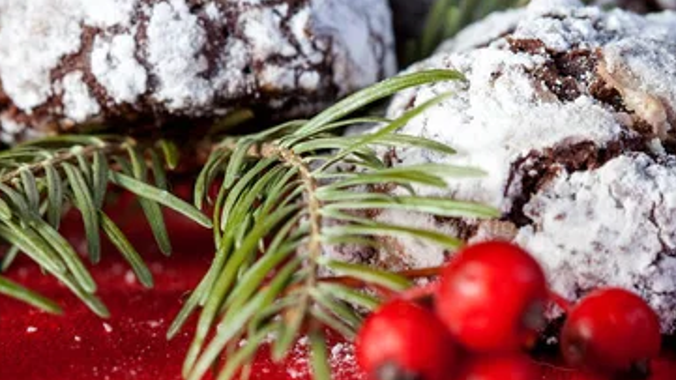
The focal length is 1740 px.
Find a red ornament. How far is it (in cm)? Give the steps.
Pixel: (493, 296)
Opposite edges: (474, 246), (512, 349)
Apparent span = √((512 - 474)² + (349 - 246)²) = 110 px
Physical span ≈ 1.0 cm
Depth = focal length · physical span / apparent span = 1740 · 1.0 / 110 = 15.8 cm
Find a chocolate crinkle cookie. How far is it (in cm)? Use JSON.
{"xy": [626, 156], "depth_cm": 18.9}
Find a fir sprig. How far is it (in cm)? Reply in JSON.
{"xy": [306, 236], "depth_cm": 17.7}
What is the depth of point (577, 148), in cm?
19.0
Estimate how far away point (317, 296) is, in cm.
16.8
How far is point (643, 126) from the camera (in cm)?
19.3
